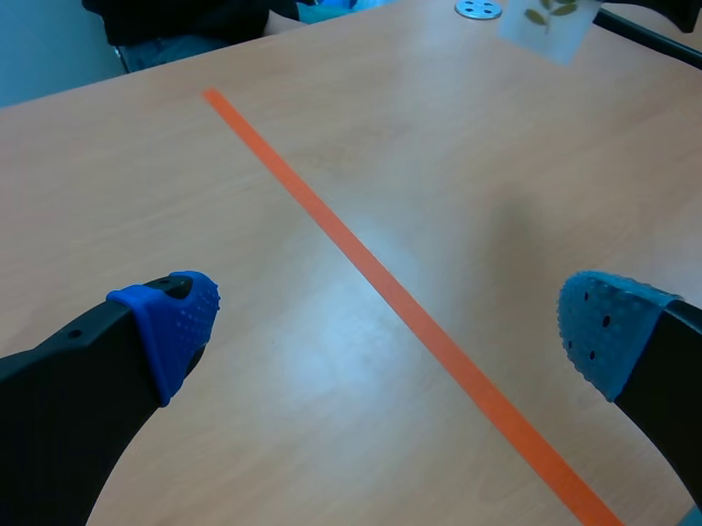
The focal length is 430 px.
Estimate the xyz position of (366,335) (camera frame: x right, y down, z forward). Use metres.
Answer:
(0.009, 0.047, 0.314)

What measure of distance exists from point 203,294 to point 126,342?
0.02m

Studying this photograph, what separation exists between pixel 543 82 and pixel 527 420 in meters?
0.41

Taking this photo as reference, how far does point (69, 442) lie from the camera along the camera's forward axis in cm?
6.8

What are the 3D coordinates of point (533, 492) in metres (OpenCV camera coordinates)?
(0.107, 0.133, 0.256)

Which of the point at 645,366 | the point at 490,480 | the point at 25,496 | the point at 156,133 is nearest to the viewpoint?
the point at 25,496

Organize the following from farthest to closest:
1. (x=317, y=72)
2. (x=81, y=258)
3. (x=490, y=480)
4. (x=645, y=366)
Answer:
(x=317, y=72) > (x=81, y=258) > (x=490, y=480) > (x=645, y=366)

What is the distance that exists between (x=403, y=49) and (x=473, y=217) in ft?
0.93

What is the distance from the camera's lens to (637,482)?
26.0 centimetres

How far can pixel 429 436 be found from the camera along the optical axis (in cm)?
27.4

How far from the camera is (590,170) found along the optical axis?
1.396 feet

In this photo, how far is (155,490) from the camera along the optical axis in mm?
252

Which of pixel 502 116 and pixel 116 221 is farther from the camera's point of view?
pixel 502 116

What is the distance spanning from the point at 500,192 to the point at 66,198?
39.8 cm

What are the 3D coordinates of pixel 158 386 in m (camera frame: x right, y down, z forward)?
(-0.041, 0.024, 0.090)

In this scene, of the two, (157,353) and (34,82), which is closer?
(157,353)

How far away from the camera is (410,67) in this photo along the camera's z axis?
0.52 m

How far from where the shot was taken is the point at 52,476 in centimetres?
6.4

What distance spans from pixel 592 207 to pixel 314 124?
11.24 inches

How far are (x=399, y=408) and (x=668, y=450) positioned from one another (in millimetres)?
210

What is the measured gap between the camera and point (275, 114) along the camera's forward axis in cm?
46.2

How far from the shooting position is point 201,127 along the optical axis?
449mm

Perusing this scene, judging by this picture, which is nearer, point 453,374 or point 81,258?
point 453,374
